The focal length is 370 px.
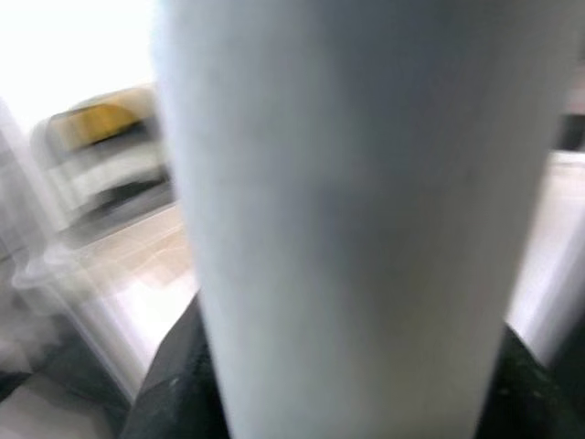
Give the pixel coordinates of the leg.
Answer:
(348, 219)

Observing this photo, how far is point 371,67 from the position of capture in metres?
0.038

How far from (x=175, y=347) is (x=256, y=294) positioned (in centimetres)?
2.2

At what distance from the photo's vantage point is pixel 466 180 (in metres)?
0.043

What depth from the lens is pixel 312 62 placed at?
0.038 meters

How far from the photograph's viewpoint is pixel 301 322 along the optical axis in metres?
0.052

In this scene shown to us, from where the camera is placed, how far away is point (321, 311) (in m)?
0.051

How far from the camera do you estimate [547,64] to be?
0.038 m

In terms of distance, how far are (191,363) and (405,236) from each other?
1.61 inches

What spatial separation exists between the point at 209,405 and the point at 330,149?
1.81 inches

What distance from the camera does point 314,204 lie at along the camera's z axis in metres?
0.045

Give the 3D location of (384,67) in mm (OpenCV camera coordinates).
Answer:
(9, -15, 38)

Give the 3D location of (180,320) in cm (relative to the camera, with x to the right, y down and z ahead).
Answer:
(-2.2, 2.1, 7.2)

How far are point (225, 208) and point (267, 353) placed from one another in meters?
0.024

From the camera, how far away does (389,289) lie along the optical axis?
49 millimetres
